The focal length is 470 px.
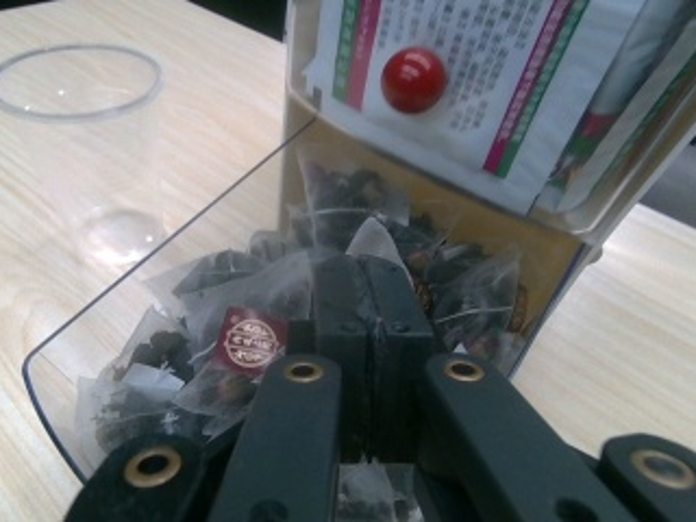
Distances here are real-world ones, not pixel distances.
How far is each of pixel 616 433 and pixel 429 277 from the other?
0.389 ft

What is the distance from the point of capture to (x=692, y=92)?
117 mm

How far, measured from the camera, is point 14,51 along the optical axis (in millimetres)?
385

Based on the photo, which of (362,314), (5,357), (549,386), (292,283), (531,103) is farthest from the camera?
(549,386)

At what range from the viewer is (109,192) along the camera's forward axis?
20.4cm

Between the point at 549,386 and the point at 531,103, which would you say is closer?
the point at 531,103

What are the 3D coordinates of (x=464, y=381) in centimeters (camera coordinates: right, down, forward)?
(1.7, 1.8, 7.2)

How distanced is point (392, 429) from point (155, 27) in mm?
504

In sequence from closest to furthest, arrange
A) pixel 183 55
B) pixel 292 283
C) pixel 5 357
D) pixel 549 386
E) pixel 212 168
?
pixel 292 283, pixel 5 357, pixel 549 386, pixel 212 168, pixel 183 55

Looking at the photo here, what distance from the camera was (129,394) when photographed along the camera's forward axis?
0.15 meters

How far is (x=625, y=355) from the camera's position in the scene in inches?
10.17

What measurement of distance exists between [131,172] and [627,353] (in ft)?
0.87

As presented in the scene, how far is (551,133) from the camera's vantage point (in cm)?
12.9

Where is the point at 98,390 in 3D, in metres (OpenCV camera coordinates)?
(-0.086, 0.045, 0.156)

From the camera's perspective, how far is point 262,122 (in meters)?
0.36

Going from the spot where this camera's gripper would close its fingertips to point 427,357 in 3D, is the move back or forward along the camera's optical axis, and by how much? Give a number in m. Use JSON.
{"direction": "back", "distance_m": 0.030}

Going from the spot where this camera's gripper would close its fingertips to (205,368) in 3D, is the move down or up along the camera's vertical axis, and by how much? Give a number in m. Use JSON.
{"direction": "down", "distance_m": 0.027}

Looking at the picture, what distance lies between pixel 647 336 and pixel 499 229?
0.15 m

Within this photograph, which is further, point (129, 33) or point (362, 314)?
point (129, 33)

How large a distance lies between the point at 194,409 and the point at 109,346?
48 millimetres

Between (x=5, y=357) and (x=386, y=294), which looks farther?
(x=5, y=357)

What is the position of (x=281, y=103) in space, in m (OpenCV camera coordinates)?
(-0.056, -0.131, 0.390)

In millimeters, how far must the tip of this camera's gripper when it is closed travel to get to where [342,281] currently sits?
4

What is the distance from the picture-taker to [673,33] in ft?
0.36

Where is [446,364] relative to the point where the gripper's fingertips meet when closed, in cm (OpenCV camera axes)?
(1.6, 1.0, -3.7)

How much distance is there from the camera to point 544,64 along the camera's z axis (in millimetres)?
119

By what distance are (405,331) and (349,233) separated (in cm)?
10.4
